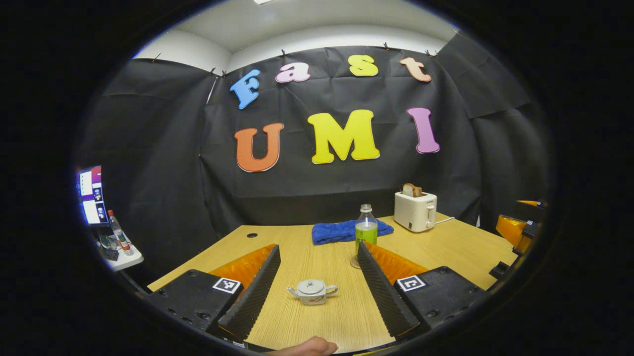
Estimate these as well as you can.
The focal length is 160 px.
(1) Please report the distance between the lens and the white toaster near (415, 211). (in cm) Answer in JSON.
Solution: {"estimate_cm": 47.6}
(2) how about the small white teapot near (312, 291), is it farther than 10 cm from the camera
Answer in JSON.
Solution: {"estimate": true}
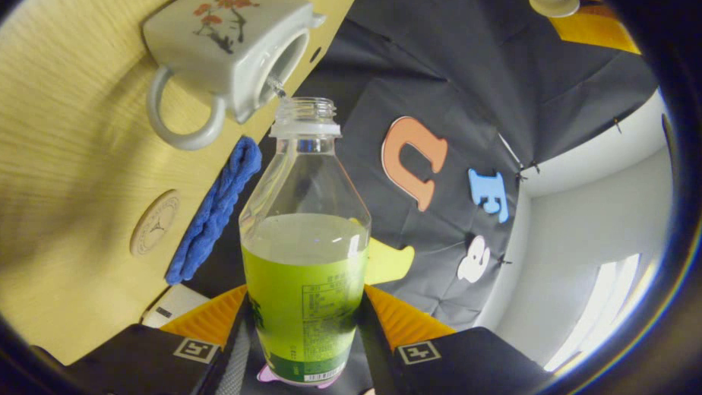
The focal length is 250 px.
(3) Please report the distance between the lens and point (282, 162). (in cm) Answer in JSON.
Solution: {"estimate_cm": 10.5}
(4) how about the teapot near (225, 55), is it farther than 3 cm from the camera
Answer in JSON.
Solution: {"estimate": true}
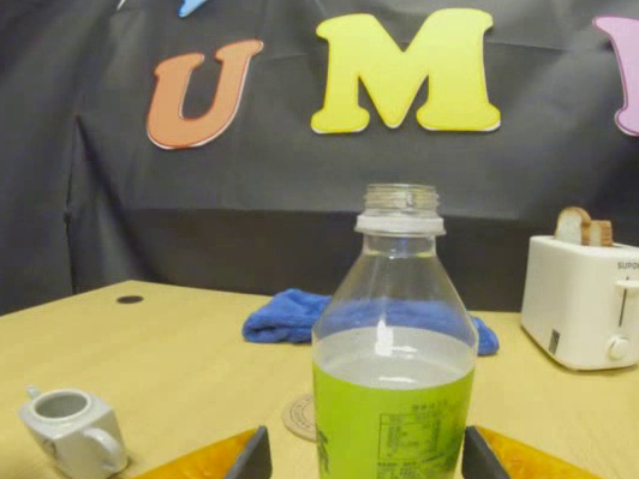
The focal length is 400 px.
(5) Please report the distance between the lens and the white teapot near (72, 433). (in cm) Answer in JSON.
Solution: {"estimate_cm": 16.6}
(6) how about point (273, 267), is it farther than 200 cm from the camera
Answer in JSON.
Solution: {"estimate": false}
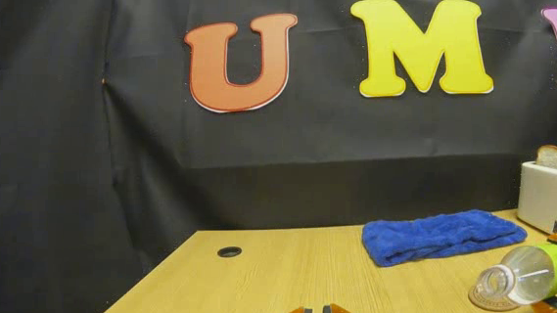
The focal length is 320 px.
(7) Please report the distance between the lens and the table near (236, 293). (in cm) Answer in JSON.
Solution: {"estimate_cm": 43.3}
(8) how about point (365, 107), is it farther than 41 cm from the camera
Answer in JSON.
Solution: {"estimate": true}
